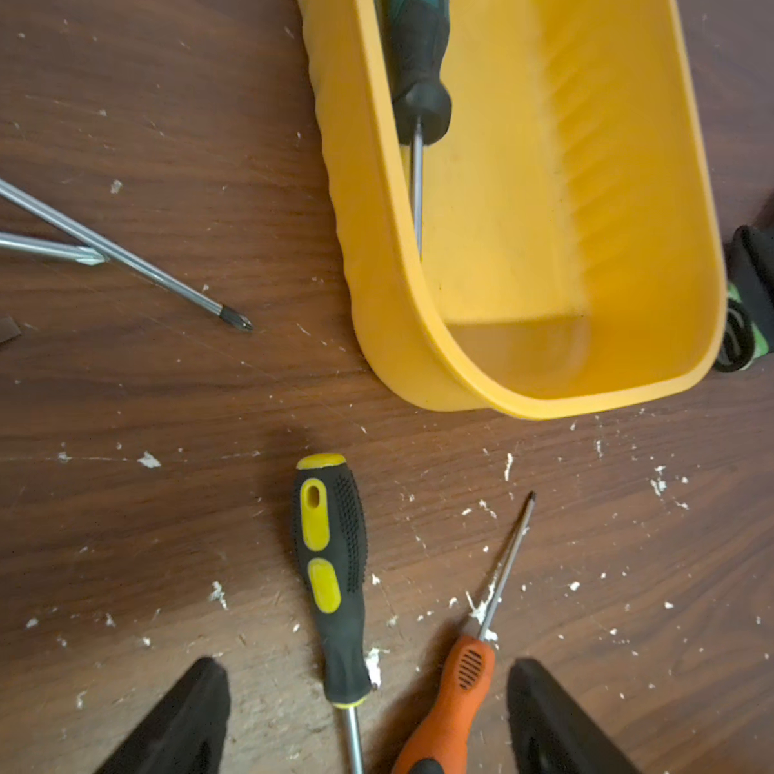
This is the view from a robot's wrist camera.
1. Would tapping the yellow box at (556, 307) from the right move it closer to the middle of the image?
Yes.
2. Would the yellow box at (556, 307) be left of centre in a horizontally flipped copy of this image?
Yes.
